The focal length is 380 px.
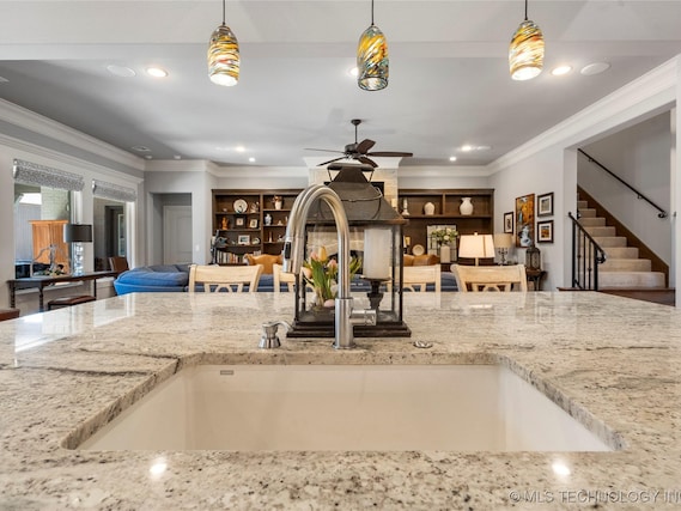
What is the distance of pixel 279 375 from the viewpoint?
2.63 ft

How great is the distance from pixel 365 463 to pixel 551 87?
14.1ft

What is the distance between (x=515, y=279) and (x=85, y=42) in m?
2.99

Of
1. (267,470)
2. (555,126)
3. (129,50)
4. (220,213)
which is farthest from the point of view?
(220,213)

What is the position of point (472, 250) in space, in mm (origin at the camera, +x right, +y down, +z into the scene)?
(1880, -68, 5365)

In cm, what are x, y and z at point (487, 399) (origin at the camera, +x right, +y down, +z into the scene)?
(31, 31, 80)

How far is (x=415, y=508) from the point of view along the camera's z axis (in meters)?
0.33

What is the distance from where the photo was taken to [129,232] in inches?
265

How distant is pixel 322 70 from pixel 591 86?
2.66m

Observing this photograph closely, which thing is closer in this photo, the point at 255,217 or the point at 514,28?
the point at 514,28

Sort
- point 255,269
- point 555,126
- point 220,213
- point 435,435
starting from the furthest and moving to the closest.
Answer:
point 220,213, point 555,126, point 255,269, point 435,435

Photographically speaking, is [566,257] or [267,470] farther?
[566,257]

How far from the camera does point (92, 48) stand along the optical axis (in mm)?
2464

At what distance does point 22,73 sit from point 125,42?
1820mm

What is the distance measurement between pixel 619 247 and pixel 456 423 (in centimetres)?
628

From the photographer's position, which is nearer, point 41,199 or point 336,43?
point 336,43

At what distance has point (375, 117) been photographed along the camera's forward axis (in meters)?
4.53

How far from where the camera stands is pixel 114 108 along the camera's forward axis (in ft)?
14.1

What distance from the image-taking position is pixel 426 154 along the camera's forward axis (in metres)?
6.36

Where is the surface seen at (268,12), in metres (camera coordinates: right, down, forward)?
(-0.45, -1.51, 2.36)

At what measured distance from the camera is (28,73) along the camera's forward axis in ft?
11.2

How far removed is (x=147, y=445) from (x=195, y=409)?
163mm

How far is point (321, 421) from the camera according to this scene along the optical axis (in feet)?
2.61
